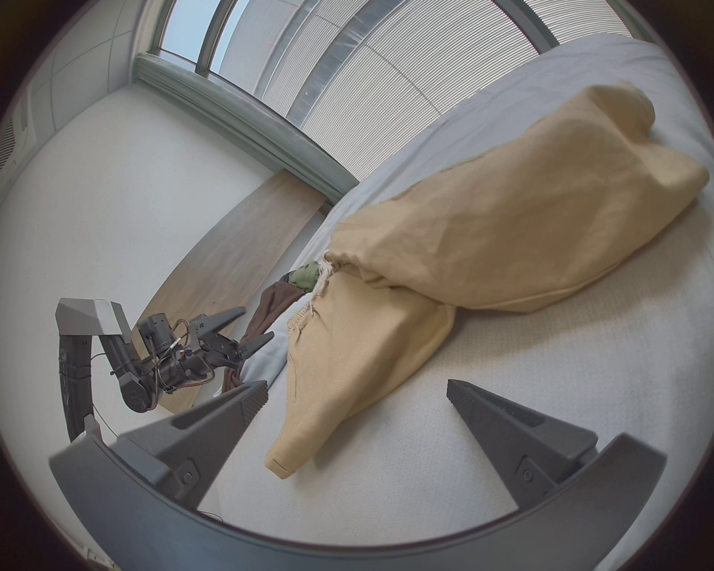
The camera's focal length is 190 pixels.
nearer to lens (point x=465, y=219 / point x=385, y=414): Point x=465, y=219.
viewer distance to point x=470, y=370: 9 cm.
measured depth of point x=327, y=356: 20 cm.
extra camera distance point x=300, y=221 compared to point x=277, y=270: 16 cm.
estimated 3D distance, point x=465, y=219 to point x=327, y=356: 18 cm.
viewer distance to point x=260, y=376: 32 cm.
